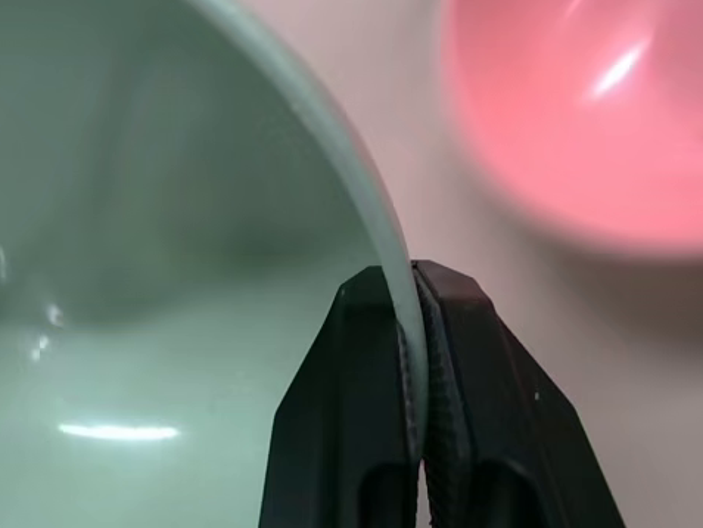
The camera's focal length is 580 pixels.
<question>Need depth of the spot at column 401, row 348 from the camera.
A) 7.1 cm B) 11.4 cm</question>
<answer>A) 7.1 cm</answer>
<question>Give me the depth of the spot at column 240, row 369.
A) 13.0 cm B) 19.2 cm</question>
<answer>A) 13.0 cm</answer>
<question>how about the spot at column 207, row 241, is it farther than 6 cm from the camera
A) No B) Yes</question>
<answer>B) Yes</answer>
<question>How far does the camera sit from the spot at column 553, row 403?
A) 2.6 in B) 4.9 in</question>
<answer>A) 2.6 in</answer>
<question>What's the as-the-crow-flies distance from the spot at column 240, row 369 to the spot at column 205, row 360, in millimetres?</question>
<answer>11 mm.</answer>
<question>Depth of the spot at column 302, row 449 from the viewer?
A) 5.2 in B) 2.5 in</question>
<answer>B) 2.5 in</answer>
